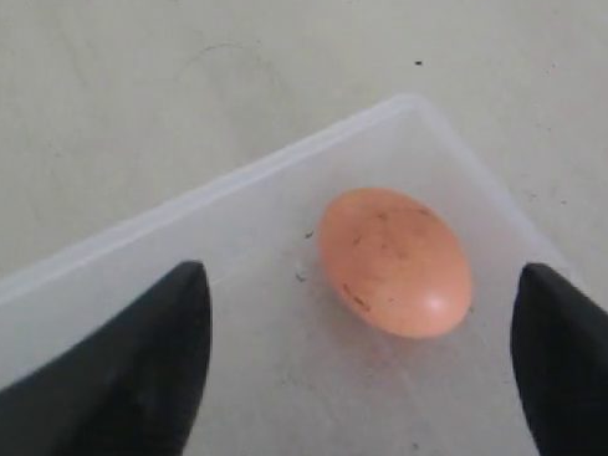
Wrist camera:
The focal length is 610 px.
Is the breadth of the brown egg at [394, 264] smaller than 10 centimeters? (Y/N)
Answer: Y
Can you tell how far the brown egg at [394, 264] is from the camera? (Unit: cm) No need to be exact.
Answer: 19
